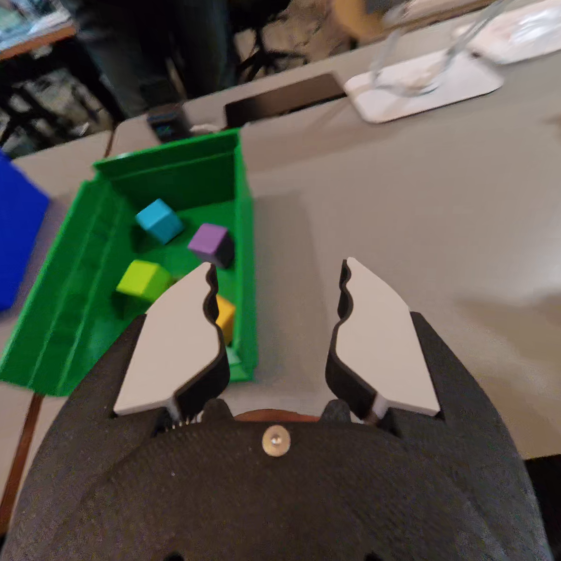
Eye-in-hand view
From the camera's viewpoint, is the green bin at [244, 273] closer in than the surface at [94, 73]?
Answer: Yep
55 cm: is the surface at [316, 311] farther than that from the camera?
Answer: Nope
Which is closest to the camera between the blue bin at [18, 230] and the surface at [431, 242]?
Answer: The surface at [431, 242] is closest.
